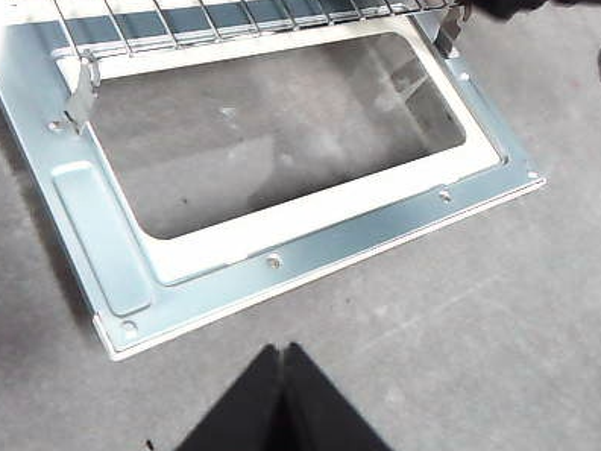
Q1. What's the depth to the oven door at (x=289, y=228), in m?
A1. 0.343 m

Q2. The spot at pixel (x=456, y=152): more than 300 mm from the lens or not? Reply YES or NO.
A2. YES

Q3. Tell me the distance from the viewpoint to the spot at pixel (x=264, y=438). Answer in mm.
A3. 97 mm

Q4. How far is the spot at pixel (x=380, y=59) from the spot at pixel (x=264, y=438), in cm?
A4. 42.7 cm

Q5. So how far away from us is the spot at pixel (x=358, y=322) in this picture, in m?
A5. 0.385 m

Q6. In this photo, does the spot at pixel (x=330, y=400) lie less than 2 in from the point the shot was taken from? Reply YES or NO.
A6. NO

